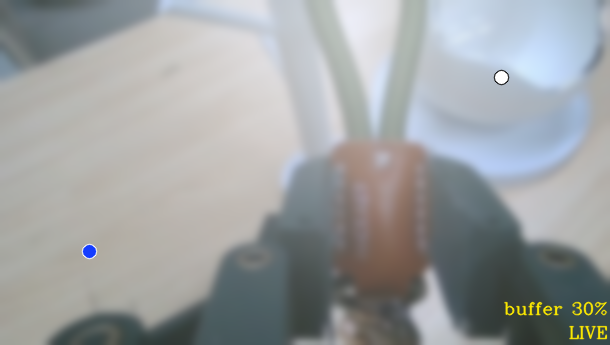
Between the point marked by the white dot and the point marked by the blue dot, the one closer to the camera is the point marked by the white dot.
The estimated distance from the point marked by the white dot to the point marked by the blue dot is 29 cm.
